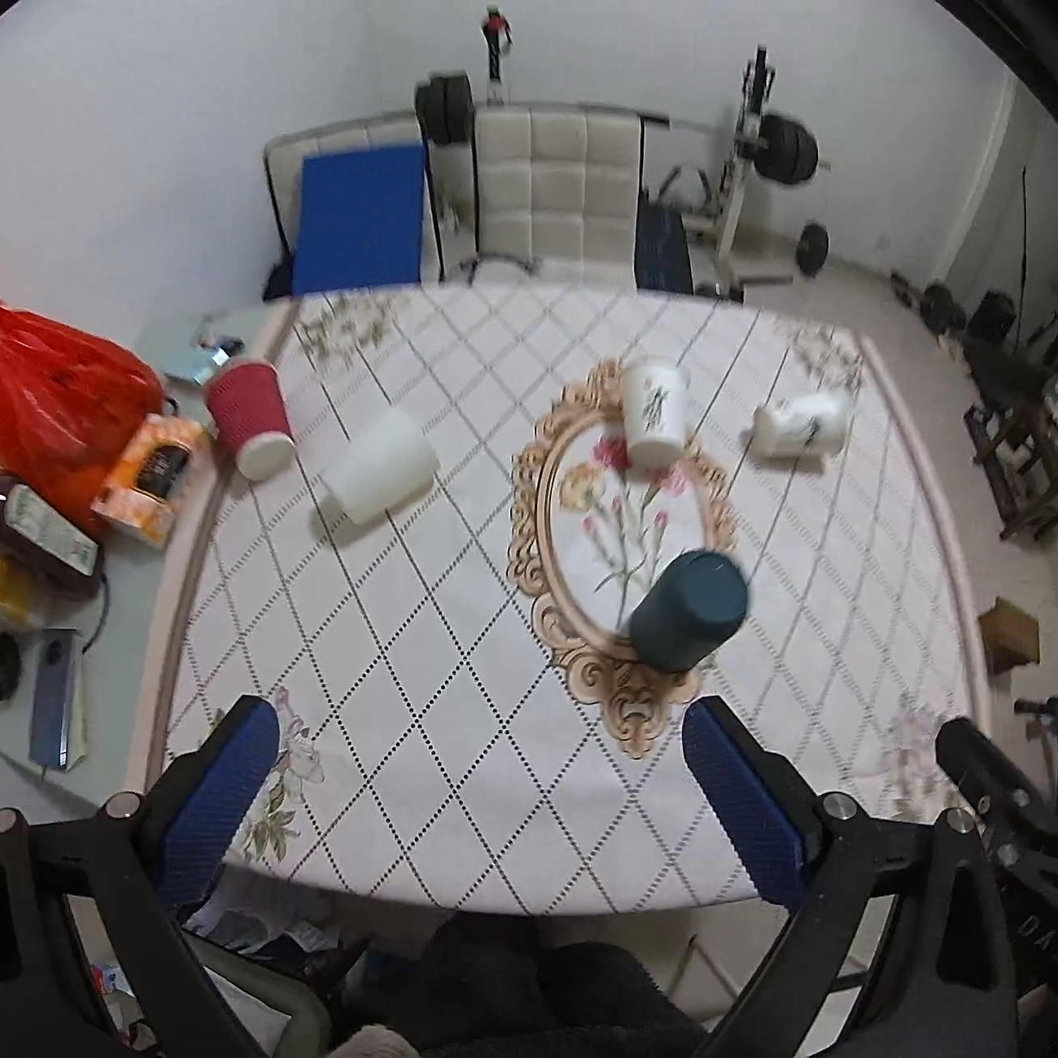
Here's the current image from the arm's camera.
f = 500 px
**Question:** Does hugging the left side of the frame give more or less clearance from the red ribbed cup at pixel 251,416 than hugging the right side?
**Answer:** Less.

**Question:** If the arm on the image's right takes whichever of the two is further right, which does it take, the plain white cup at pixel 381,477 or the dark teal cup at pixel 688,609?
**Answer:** The dark teal cup.

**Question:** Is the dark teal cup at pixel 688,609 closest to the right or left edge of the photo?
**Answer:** Right.

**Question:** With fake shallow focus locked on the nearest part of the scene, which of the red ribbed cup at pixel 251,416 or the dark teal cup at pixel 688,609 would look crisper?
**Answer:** The dark teal cup.

